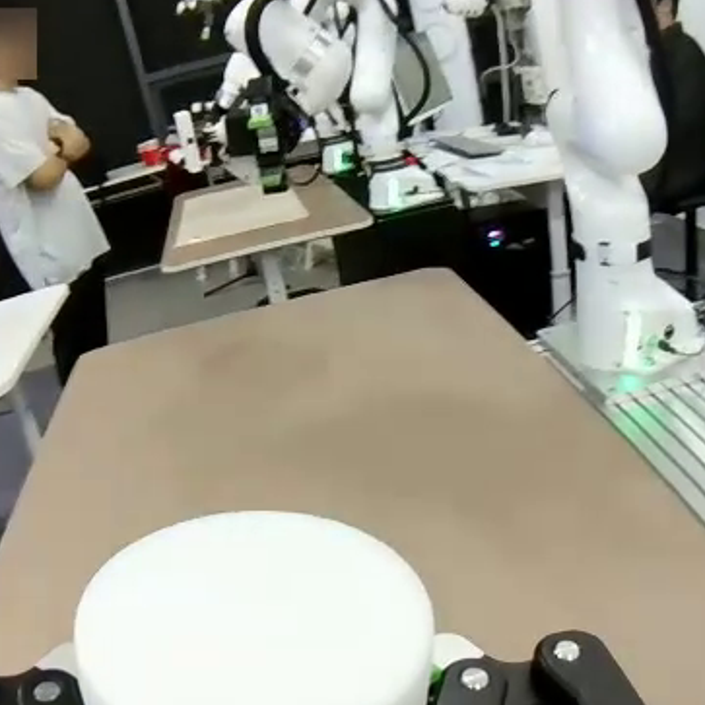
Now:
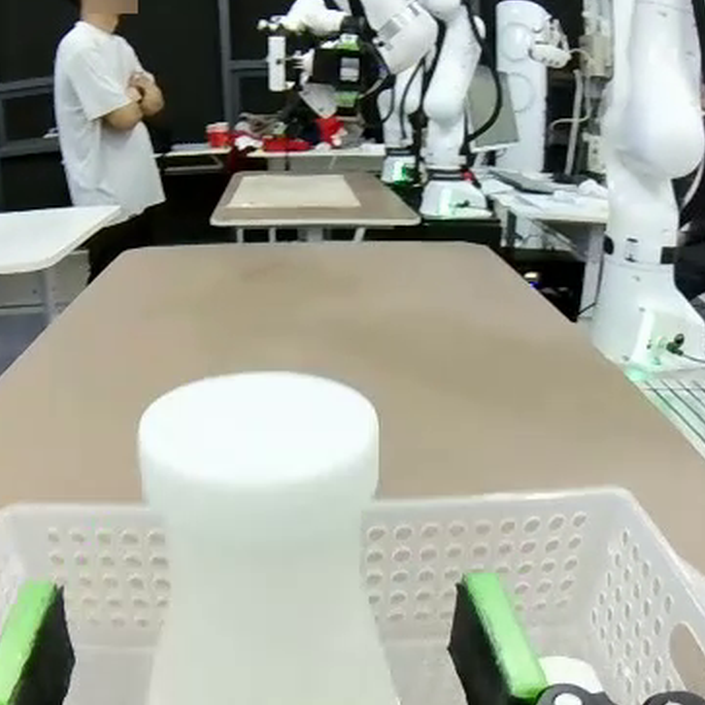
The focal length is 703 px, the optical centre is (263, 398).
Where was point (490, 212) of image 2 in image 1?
[441, 193]
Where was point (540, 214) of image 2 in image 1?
[493, 184]
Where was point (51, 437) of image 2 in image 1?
hidden
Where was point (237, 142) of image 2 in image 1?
[172, 156]
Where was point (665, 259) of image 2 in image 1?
[641, 255]
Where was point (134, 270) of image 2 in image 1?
[94, 389]
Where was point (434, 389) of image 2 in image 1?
[431, 519]
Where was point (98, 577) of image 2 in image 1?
out of view
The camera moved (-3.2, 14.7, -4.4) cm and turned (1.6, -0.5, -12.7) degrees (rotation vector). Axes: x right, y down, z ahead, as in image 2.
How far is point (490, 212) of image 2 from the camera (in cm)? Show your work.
Match in image 1: (441, 193)
Lens distortion: too large to triangulate
Depth ≈ 203.2 cm
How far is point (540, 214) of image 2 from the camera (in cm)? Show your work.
Match in image 1: (493, 184)
Lens distortion: too large to triangulate
Depth ≈ 194.0 cm
